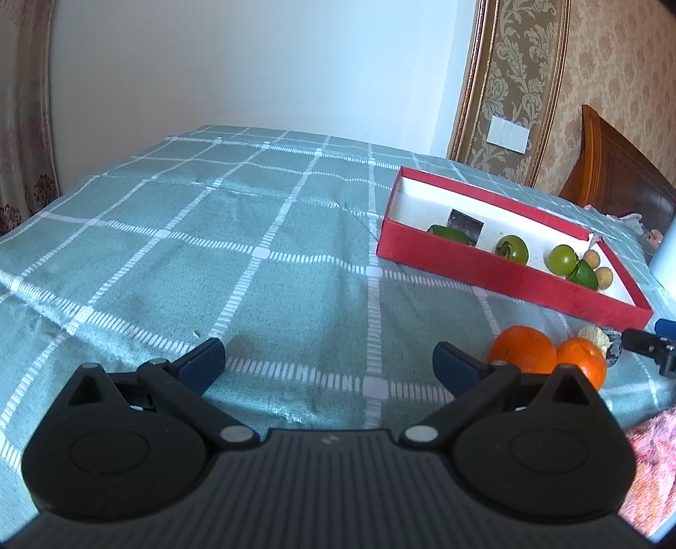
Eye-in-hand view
The range from the camera to point (228, 194) is thirty-one centimetres.
The range from the camera to point (555, 154) is ninety-two centimetres.
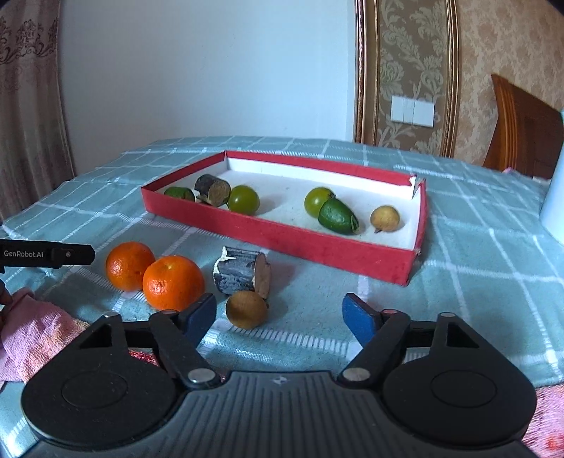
The range from the camera to point (174, 122) is eighty-seven centimetres.
The range from the camera to point (143, 265) is eighteen centimetres.
